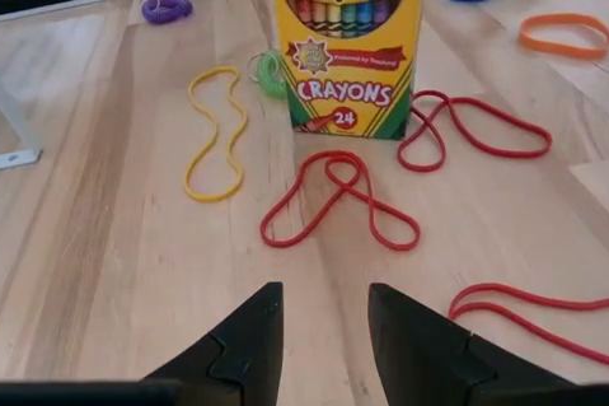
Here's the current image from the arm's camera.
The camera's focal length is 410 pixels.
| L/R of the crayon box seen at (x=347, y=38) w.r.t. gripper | right |
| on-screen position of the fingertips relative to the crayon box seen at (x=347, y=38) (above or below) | below |
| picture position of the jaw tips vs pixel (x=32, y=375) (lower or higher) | higher |
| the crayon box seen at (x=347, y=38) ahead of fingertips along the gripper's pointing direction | 14 centimetres |
